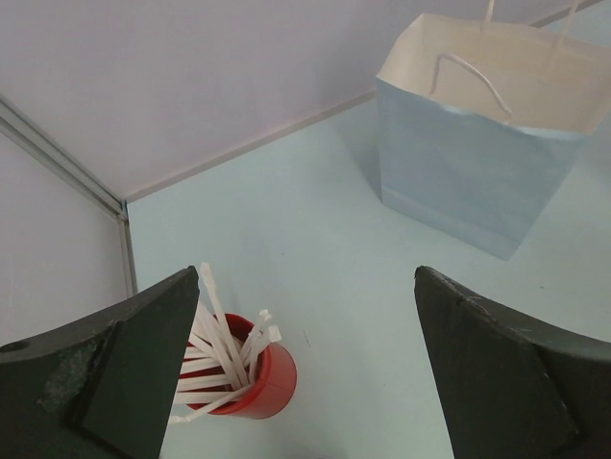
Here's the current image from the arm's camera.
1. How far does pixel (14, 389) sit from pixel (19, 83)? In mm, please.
about 628 millimeters
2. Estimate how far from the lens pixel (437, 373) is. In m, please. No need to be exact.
about 0.12 meters
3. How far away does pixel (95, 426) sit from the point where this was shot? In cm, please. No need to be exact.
about 8 centimeters
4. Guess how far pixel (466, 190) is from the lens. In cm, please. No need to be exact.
about 45 centimeters
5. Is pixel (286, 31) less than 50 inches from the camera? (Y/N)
Y
